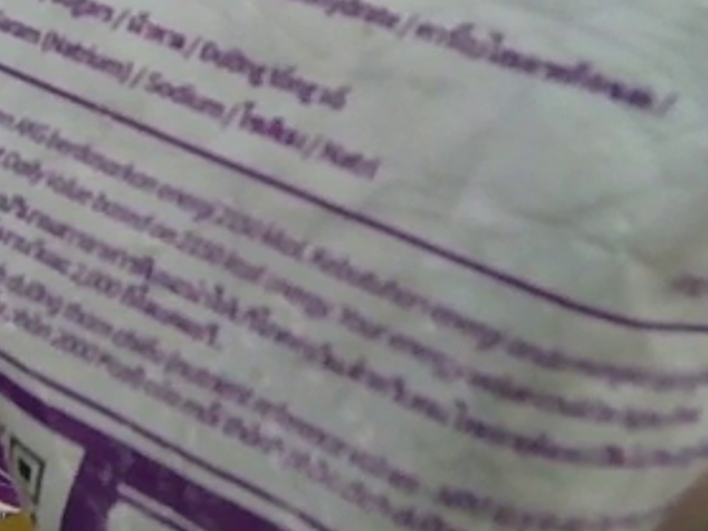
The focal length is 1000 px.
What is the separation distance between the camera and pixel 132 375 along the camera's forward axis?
0.05m

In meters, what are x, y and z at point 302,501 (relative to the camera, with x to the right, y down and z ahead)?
(-0.003, 0.011, 0.050)

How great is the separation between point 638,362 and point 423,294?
10mm

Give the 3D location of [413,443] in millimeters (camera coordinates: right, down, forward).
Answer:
(3, 8, 49)

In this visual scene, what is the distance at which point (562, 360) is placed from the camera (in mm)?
47

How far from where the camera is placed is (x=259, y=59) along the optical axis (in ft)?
0.16

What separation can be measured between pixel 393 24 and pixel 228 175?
11 mm

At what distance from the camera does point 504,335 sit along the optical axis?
0.05 metres

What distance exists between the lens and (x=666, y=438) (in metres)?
0.05

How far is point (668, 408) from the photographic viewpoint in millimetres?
49

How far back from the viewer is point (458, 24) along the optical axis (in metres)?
0.05

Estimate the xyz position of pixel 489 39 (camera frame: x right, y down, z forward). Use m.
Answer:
(0.006, -0.010, 0.046)

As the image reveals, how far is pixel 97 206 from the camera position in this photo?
2.05 inches

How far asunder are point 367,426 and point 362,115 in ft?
0.05

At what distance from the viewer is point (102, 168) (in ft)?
0.17
